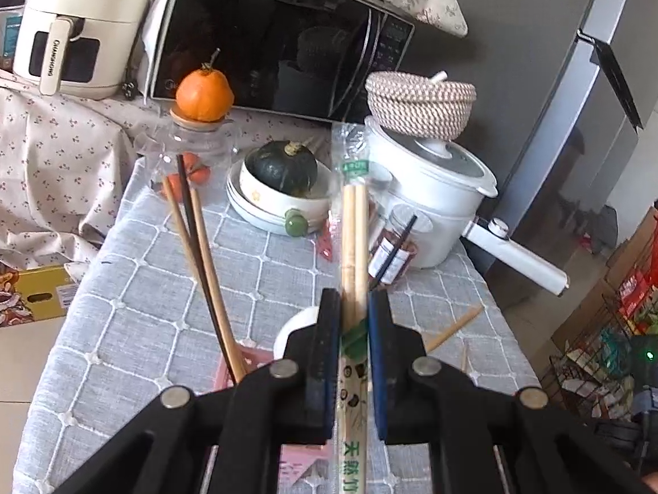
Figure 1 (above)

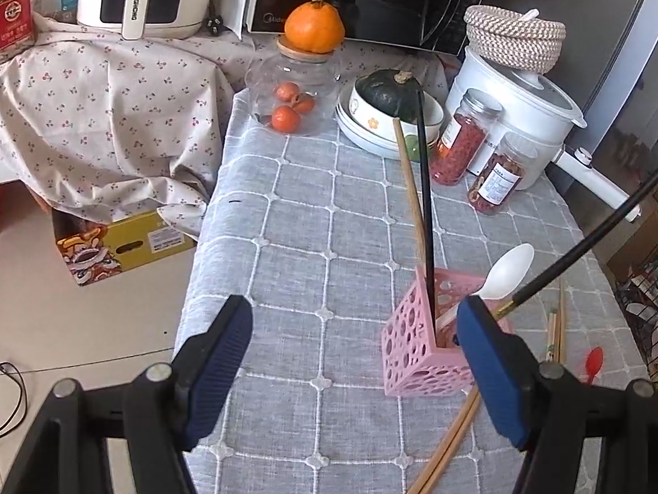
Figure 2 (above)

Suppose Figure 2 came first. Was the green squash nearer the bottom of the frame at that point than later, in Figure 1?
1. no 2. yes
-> 1.
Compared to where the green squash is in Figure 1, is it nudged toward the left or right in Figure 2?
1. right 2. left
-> 1.
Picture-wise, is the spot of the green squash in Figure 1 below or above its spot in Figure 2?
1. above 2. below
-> 2.
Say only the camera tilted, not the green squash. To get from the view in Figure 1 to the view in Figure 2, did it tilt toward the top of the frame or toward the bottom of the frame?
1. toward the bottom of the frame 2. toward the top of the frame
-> 1.
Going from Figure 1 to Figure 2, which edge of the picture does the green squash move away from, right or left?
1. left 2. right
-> 1.
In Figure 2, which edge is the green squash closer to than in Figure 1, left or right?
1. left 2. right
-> 2.
